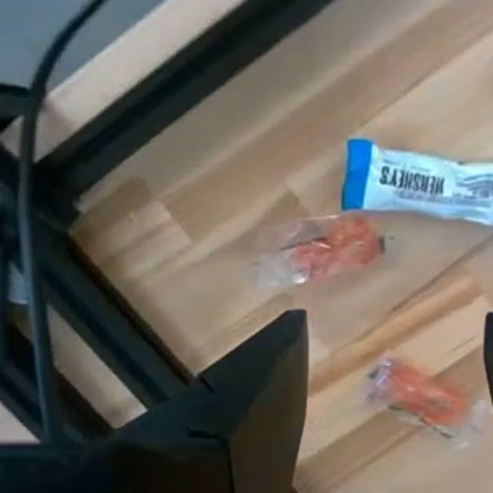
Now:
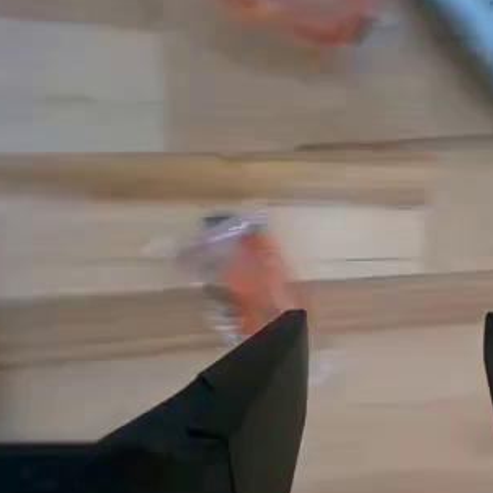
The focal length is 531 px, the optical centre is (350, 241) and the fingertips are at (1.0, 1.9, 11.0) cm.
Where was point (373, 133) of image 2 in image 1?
[423, 280]
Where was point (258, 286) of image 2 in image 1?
[416, 390]
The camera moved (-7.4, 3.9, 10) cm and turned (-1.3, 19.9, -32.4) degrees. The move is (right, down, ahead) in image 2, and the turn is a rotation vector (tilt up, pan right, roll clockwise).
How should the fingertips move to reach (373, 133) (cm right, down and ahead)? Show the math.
Match in image 1: (423, 280)
Lens distortion: small
With the camera's turn undone = (423, 280) rotated by (1.3, -19.9, 32.4) degrees = (217, 251)
Disparity in x = 217 - 373 = -156 px
Pixels from centre = 217 - 350 = -133 px
Depth = (focal length * move right - pixels from centre * move ahead) / disparity = (531 * (-7.4) - (-133) * 10) / (-156) = (-3929.4 - (-1330)) / (-156) = -2599.4 / (-156) = 16.7 cm
Right of the camera = (x - centre x) * depth / focal length = (373 - 350) * 16.7 / 531 = 0.7 cm
Down from the camera = (y - centre y) * depth / focal length = (133 - 241) * 16.7 / 531 = -3.4 cm
Offset = (right, down, depth) - fingertips = (0.7, -3.4, 16.7) - (1.0, 1.9, 11.0) = (-0.3, -5.3, 5.7) cm
Would the fingertips close on that exact spot? no
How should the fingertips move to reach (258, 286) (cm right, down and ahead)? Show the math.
Match in image 1: (416, 390)
Lens distortion: small
With the camera's turn undone = (416, 390) rotated by (1.3, -19.9, 32.4) degrees = (148, 344)
Disparity in x = 148 - 258 = -110 px
Pixels from centre = 148 - 350 = -202 px
Depth = (focal length * move right - pixels from centre * move ahead) / disparity = (531 * (-7.4) - (-202) * 10) / (-110) = (-3929.4 - (-2020)) / (-110) = -1909.4 / (-110) = 17.4 cm
Right of the camera = (x - centre x) * depth / focal length = (258 - 350) * 17.4 / 531 = -3.0 cm
Down from the camera = (y - centre y) * depth / focal length = (286 - 241) * 17.4 / 531 = 1.5 cm
Offset = (right, down, depth) - fingertips = (-3.0, 1.5, 17.4) - (1.0, 1.9, 11.0) = (-4.0, -0.4, 6.4) cm
Would the fingertips close on that exact spot? no
